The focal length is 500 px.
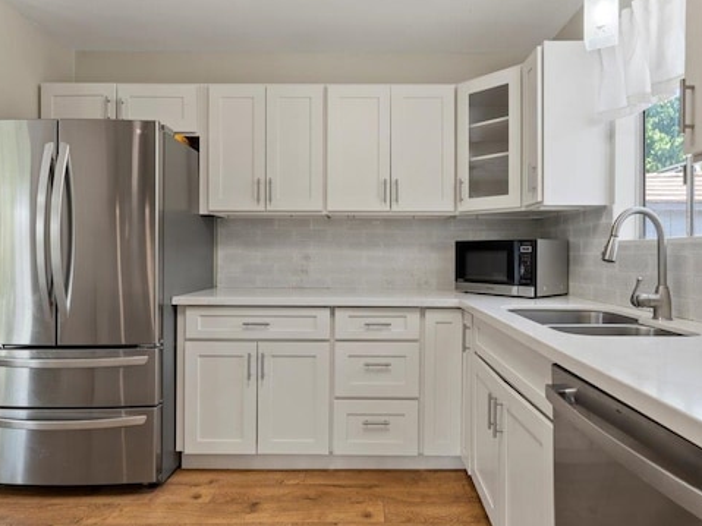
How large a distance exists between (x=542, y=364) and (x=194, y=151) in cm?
225

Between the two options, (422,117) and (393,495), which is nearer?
(393,495)

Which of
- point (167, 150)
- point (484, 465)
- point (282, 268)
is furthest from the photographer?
point (282, 268)

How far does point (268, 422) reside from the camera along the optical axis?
2.63 meters

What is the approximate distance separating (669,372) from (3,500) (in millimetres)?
2797

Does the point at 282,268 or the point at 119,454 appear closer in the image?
the point at 119,454

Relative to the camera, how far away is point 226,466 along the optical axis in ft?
8.85

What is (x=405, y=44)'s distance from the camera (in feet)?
10.1

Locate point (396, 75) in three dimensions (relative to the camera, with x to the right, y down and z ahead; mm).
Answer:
(293, -1202, 3199)

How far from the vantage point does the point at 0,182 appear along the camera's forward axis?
94.4 inches

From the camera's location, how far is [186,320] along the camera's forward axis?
2629 millimetres

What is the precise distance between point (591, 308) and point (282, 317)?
4.85 ft

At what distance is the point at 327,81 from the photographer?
3.21 m

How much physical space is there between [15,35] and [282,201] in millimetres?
1673

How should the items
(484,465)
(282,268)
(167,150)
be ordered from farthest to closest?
1. (282,268)
2. (167,150)
3. (484,465)

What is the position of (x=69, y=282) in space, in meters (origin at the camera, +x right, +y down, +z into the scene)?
(-1.29, 0.09, 2.37)

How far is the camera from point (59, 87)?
295 cm

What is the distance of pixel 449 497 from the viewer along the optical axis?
2.35 metres

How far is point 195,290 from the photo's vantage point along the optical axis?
290 centimetres

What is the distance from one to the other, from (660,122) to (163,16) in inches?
101

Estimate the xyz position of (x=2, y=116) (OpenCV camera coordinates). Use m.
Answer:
(-1.83, -0.77, 2.70)

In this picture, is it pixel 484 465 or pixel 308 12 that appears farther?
pixel 308 12

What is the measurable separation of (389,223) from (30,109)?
2.18 m
